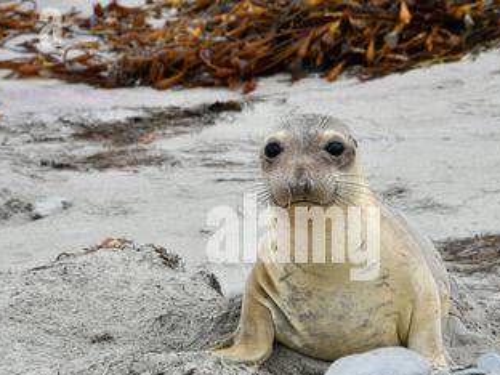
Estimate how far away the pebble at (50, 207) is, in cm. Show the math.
Edges: (30, 214), (70, 202)
Actual size ≈ 25.1 cm
Size in the image = √((70 - 30)² + (214 - 202)²) = 42 px
Focal length ≈ 1260 px
Distance = focal length · actual size / size in the image = 1260 · 25.1 / 42 = 753.0 cm
